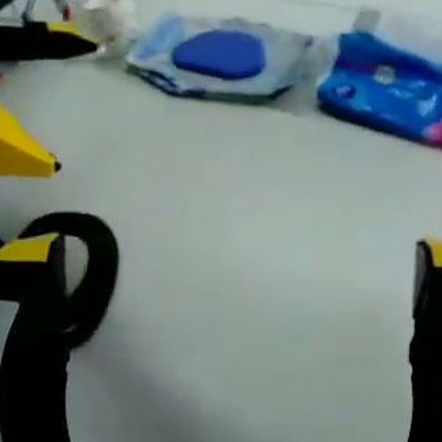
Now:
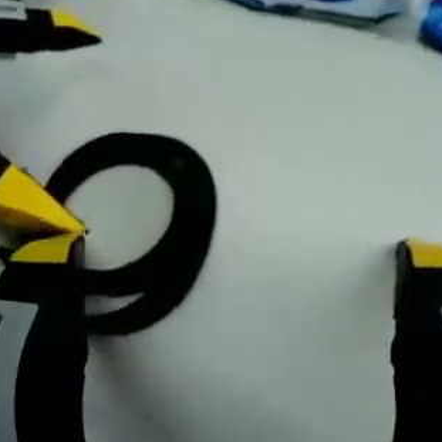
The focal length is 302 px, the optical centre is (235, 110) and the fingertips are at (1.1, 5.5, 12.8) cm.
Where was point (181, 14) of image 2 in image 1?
[114, 105]
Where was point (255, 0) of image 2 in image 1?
[172, 86]
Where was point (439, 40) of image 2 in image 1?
[336, 107]
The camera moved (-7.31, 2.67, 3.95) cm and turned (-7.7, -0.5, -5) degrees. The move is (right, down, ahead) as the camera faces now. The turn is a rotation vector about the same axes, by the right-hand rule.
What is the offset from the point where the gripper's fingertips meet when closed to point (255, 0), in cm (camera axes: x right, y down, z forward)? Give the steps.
In image 1: (172, 86)
Lens distortion: small
Without the rotation = (172, 86) rotated by (7.7, 0.5, 5) degrees = (178, 39)
Shift in x = 178 − 255 = -77 px
Pixels from centre = 178 − 235 = -57 px
Depth = (focal length × move right − pixels from centre × move ahead) / shift = (302 × (-7.31) − (-57) × 3.95) / (-77) = (-2207.62 − (-225.15)) / (-77) = -1982.47 / (-77) = 25.7 cm
Right of the camera ≈ 1.7 cm
Down from the camera ≈ -9.8 cm
From the fingertips = (right, down, depth) − fingertips = (1.7, -9.8, 25.7) − (1.1, 5.5, 12.8) = (0.6, -15.3, 12.9) cm
Between the fingers? no
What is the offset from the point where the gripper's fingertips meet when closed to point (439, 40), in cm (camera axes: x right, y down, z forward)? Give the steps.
In image 1: (336, 107)
Lens distortion: too large to triangulate
Depth ≈ 18.8 cm
Right of the camera ≈ 15.6 cm
Down from the camera ≈ -5.4 cm
From the fingertips = (right, down, depth) − fingertips = (15.6, -5.4, 18.8) − (1.1, 5.5, 12.8) = (14.5, -10.9, 6.0) cm
Between the fingers? no
